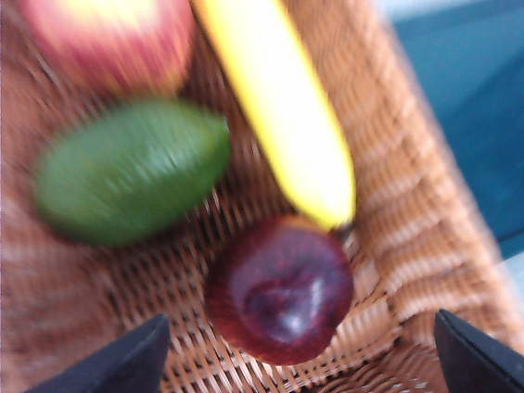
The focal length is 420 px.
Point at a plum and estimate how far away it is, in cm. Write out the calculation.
Location: (280, 290)
Opposite edges: (243, 350), (316, 226)
Apparent span = sqrt((316 - 243)**2 + (350 - 226)**2) = 144 px
Physical span ~ 5.9 cm
Depth = focal length * physical span / apparent span = 420 * 5.9 / 144 = 17.2 cm
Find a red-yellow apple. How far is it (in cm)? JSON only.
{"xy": [112, 38], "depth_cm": 16.9}
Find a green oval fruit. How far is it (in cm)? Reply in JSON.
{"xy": [131, 171], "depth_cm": 16.7}
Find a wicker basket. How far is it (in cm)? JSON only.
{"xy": [408, 233], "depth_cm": 20.1}
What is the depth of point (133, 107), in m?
0.17
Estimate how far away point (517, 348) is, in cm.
17.1
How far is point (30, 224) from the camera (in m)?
0.17
